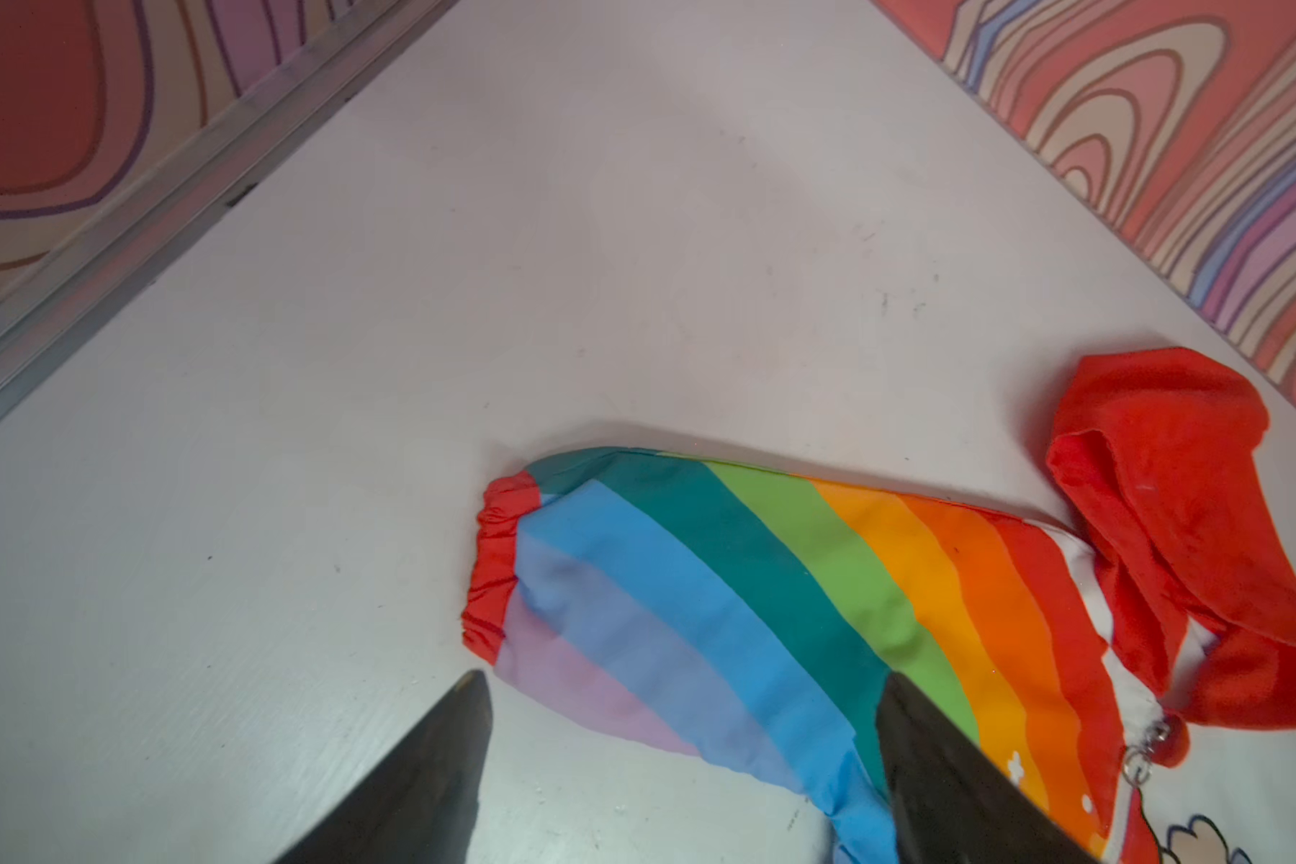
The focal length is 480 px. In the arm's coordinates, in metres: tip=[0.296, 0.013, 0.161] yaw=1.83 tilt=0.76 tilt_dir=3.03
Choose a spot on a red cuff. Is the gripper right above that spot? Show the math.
Red cuff: at (496, 569)
Going straight down, the gripper lands at: (577, 611)
Offset right in the picture ≈ -0.037 m
Offset up in the picture ≈ 0.018 m
Picture right, in the arm's axes = (cos(yaw), sin(yaw)) = (cos(1.83), sin(1.83)) = (-0.256, 0.967)
Picture up, in the arm's axes = (-sin(yaw), cos(yaw)) = (-0.967, -0.256)
Move = offset right · picture right + offset up · picture up = -0.037 · (-0.256, 0.967) + 0.018 · (-0.967, -0.256) = (-0.008, -0.040) m
Goal = tip + move = (0.296, 0.013) + (-0.008, -0.040) = (0.288, -0.027) m
Distance to move = √((-0.008)² + (-0.040)²) = 0.041 m
Lined up (within 0.02 m)? 0.041 ≥ 0.02, so no
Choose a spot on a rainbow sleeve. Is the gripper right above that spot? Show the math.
Rainbow sleeve: at (730, 599)
Going straight down, the gripper lands at: (577, 611)
Offset right in the picture ≈ 0.075 m
Offset up in the picture ≈ 0.003 m
Picture right, in the arm's axes = (cos(yaw), sin(yaw)) = (cos(1.83), sin(1.83)) = (-0.256, 0.967)
Picture up, in the arm's axes = (-sin(yaw), cos(yaw)) = (-0.967, -0.256)
Move = offset right · picture right + offset up · picture up = 0.075 · (-0.256, 0.967) + 0.003 · (-0.967, -0.256) = (-0.022, 0.072) m
Goal = tip + move = (0.296, 0.013) + (-0.022, 0.072) = (0.274, 0.085) m
Distance to move = √((-0.022)² + 0.072²) = 0.075 m
Lined up (within 0.02 m)? 0.075 ≥ 0.02, so no
